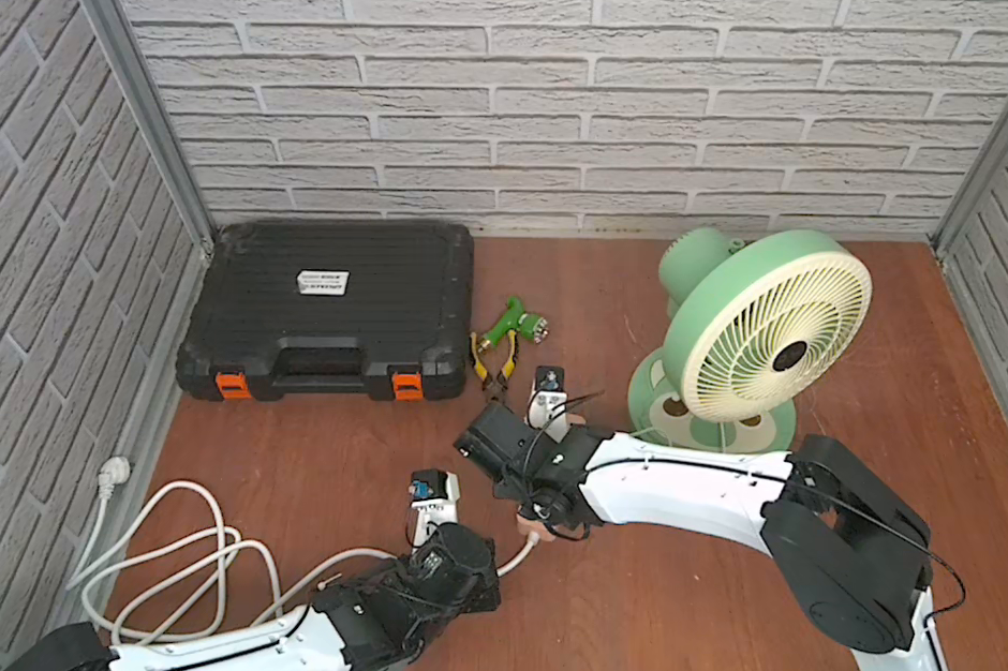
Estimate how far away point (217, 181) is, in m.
1.19
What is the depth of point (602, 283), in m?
1.17
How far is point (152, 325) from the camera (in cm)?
111.8
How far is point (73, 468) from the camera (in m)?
0.93
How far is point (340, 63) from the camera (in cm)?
103.7
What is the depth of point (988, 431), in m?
1.02
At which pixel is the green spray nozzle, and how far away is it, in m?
(515, 316), 1.094 m
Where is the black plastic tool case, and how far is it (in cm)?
(293, 308), 106.2 cm
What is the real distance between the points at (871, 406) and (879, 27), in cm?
49.5
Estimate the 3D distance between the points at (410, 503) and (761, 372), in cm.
38.1
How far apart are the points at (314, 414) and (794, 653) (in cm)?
64.4
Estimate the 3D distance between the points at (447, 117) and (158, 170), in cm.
42.8
